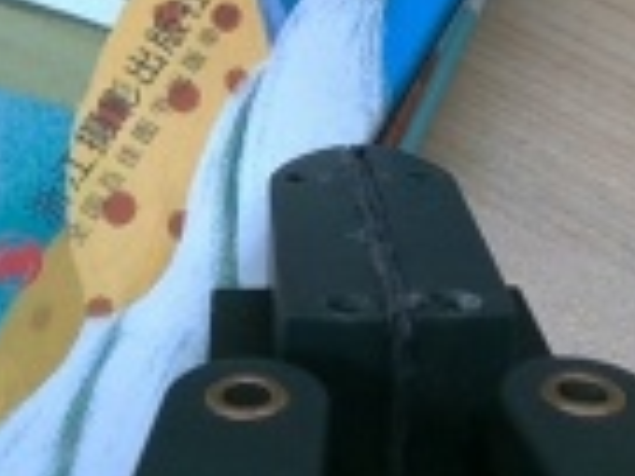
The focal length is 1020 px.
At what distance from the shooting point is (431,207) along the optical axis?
0.292 ft

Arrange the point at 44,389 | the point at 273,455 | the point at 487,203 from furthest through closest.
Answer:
1. the point at 487,203
2. the point at 44,389
3. the point at 273,455

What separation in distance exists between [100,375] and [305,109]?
0.114 feet

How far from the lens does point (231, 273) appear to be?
98 millimetres

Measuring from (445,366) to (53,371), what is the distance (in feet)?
0.13

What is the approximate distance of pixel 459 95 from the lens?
0.14 metres

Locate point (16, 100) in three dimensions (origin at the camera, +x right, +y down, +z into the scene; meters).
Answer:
(-0.032, -0.015, 0.106)

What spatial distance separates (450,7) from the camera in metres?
0.11

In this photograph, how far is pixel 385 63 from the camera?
11.0 cm

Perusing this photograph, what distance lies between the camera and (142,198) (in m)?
0.10

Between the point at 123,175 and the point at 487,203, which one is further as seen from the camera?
the point at 487,203

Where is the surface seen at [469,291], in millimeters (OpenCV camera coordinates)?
(11, 4, 78)

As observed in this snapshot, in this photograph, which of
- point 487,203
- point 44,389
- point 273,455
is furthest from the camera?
point 487,203

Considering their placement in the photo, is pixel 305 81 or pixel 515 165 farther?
pixel 515 165

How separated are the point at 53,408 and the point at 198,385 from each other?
0.096 ft

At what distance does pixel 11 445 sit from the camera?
0.09 m

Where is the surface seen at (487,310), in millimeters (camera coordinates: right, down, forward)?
(12, 5, 75)

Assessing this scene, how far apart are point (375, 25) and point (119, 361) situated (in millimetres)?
46

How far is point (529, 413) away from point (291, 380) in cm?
1.6

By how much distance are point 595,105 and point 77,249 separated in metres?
0.07

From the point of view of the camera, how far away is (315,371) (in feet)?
0.25

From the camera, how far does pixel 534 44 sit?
0.465 ft

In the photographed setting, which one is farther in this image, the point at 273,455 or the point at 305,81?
the point at 305,81
